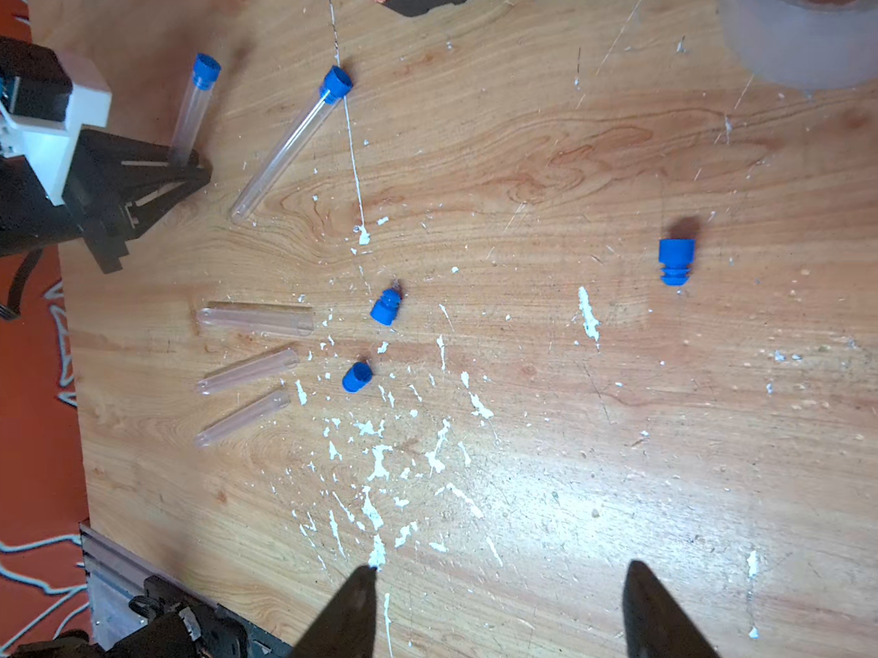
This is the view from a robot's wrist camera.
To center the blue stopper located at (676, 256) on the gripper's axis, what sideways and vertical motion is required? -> 0.080 m right; 0.031 m up
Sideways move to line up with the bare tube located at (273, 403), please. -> 0.204 m left
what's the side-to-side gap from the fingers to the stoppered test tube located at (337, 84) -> 0.116 m left
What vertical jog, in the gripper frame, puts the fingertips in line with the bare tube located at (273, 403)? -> 0.127 m down
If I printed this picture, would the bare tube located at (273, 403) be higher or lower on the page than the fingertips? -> Higher
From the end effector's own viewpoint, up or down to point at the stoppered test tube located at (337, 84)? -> Up
